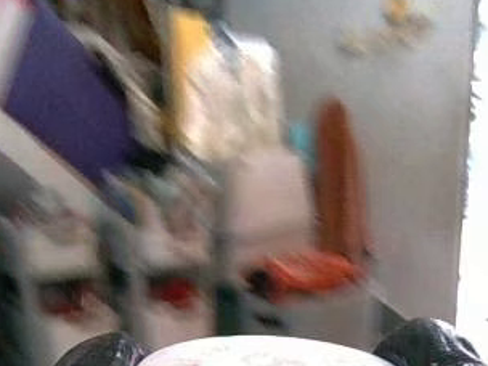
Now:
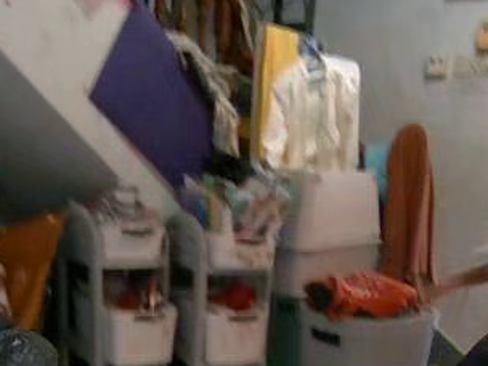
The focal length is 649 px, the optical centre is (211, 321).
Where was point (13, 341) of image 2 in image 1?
on the gripper
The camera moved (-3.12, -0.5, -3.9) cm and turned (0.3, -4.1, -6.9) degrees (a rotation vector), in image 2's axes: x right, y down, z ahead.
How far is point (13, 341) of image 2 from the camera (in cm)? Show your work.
In image 1: it moves with the camera, so can't triangulate
Estimated depth ≈ 9.1 cm
